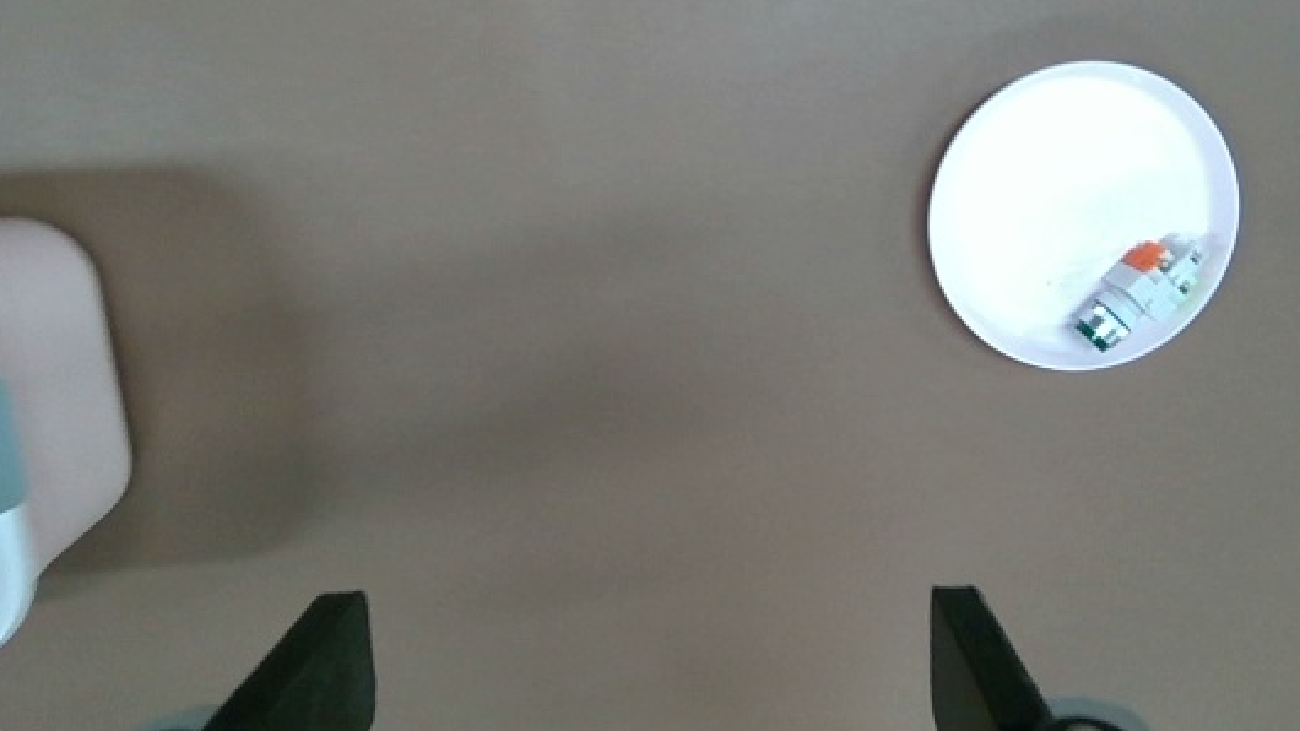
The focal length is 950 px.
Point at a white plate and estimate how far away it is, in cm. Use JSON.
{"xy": [1087, 158], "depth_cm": 56.6}
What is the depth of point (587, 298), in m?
0.586
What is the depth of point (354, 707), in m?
0.142
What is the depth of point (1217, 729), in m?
0.640
